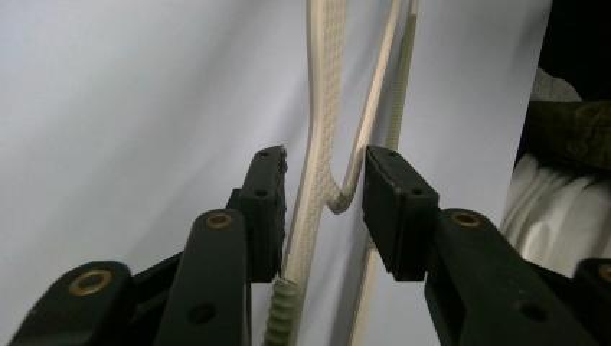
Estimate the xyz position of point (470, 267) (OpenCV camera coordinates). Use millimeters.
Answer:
(31, 18, 58)

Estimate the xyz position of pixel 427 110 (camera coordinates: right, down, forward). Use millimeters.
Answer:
(76, -39, 195)

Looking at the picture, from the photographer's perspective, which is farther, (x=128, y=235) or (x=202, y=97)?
(x=202, y=97)

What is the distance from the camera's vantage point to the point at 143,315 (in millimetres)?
61

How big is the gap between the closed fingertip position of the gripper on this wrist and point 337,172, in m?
0.06

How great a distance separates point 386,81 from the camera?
7.55 inches

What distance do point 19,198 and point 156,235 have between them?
5.0 centimetres

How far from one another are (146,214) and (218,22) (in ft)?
0.34

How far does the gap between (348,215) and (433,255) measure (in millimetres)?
81

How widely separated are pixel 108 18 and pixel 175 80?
0.04m

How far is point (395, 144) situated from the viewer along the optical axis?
0.571 ft

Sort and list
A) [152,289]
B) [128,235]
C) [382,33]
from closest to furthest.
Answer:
[152,289]
[128,235]
[382,33]

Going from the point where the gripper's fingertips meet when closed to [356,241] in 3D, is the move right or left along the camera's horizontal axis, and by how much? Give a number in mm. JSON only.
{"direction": "right", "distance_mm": 20}

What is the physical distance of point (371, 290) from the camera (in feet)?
0.48

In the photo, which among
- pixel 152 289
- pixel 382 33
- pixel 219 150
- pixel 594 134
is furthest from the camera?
pixel 594 134

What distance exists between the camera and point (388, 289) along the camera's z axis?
0.496 ft

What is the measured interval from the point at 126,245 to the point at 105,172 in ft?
0.10

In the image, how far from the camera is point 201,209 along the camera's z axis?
0.441 ft

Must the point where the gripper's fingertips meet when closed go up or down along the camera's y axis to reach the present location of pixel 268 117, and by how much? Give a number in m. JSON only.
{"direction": "up", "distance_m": 0.023}

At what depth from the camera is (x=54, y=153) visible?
4.84 inches

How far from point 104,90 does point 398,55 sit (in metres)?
0.17

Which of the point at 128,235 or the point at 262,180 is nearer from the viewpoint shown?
the point at 262,180

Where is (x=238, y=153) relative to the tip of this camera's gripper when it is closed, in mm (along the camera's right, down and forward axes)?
(-36, -5, 40)

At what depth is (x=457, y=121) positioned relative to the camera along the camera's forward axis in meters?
0.20

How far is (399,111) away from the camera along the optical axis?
0.599 ft

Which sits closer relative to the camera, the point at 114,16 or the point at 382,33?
the point at 114,16

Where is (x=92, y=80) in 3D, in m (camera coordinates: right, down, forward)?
(-0.093, -0.041, 0.136)
